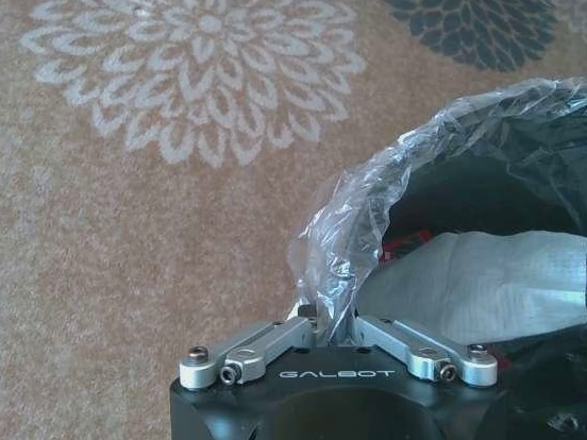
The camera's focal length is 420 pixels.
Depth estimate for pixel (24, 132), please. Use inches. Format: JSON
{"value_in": 18.5}
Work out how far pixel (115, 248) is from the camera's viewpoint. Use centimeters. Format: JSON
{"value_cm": 45.0}
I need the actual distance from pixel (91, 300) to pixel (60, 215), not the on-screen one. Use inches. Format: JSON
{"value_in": 3.9}
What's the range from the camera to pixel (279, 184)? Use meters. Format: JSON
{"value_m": 0.520}
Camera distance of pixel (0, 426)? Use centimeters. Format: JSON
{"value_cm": 37.6}
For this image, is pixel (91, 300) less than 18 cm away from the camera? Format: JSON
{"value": false}
